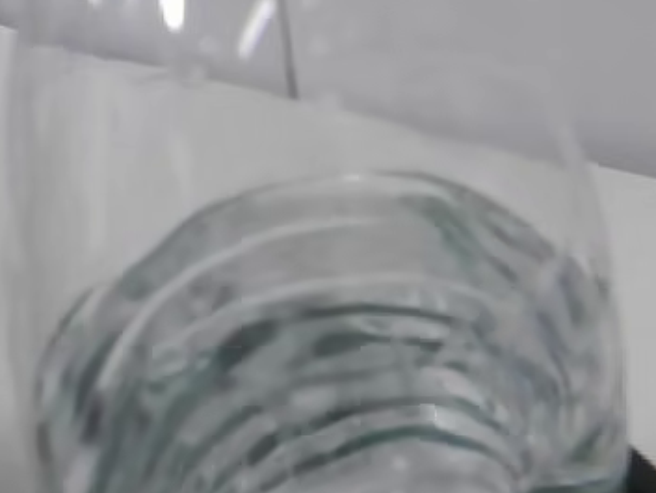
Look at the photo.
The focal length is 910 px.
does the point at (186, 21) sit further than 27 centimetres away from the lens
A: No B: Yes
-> B
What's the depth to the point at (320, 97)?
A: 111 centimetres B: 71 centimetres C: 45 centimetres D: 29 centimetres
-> C
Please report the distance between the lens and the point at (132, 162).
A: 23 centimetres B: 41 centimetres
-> B
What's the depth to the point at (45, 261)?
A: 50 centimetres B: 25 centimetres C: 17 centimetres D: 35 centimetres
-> D
